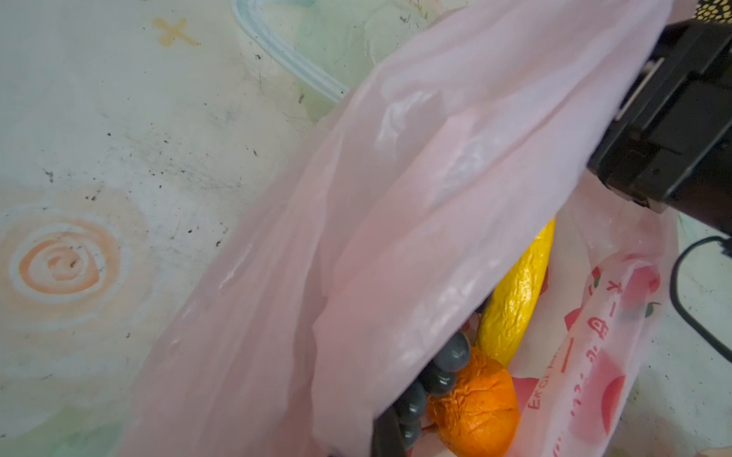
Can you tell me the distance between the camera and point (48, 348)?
12.5 cm

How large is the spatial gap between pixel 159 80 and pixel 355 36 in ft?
0.495

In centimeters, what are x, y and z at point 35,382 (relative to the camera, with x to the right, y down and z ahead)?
(-12.9, 5.7, 12.1)

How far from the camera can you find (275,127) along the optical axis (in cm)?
19.7

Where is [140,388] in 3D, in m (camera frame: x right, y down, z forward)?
(-0.098, 0.065, 0.134)

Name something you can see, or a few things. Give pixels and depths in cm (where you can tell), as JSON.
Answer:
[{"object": "grapes", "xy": [447, 363], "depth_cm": 13.4}, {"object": "film", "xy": [414, 199]}, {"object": "banana", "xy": [519, 293], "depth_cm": 18.3}]

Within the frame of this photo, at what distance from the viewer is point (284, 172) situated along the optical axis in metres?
0.189

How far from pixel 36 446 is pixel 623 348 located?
275mm

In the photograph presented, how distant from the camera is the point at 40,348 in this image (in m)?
0.124

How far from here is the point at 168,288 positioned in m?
0.148

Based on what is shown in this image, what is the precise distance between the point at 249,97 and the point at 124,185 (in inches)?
3.34

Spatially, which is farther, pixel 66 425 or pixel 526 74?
pixel 66 425

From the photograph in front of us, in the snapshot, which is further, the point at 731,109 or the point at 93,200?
the point at 93,200

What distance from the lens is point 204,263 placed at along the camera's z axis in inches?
6.21

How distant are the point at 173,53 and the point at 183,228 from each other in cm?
10.2

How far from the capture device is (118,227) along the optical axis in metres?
0.146

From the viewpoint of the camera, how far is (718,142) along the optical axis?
0.386 ft

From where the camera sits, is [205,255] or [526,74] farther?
[205,255]
